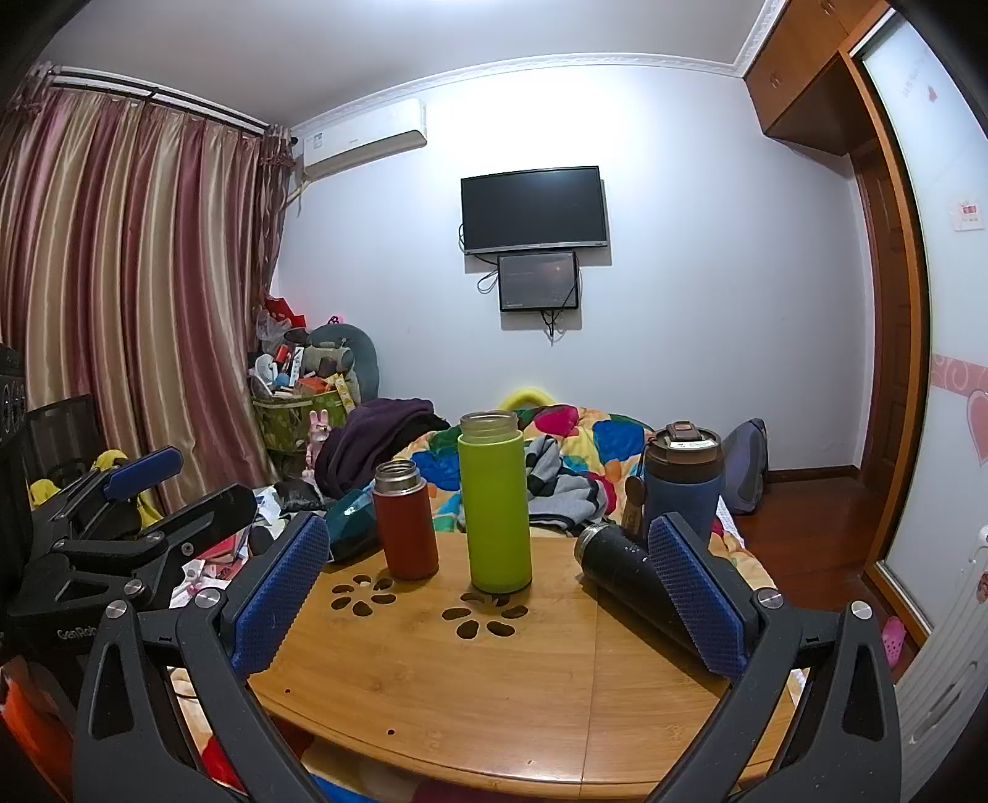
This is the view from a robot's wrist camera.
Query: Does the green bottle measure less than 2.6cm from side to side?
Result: no
